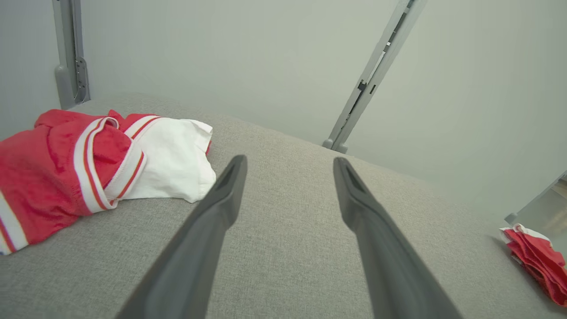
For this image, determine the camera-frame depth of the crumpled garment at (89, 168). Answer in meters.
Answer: 0.206m
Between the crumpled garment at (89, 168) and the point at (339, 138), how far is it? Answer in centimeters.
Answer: 83.1cm
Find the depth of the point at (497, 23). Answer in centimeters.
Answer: 66.7cm
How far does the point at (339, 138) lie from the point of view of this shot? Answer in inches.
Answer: 36.0in
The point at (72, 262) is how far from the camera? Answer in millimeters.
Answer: 178mm
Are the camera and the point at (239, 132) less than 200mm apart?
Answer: No
